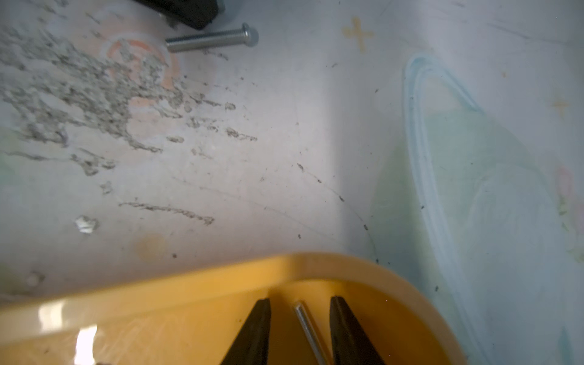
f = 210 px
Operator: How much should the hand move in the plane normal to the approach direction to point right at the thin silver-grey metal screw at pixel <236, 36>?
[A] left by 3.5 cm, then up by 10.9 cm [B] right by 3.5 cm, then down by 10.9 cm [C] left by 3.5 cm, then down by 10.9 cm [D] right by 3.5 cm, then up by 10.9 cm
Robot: A
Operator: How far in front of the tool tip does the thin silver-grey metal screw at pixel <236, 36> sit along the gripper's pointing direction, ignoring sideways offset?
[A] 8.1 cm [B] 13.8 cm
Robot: A
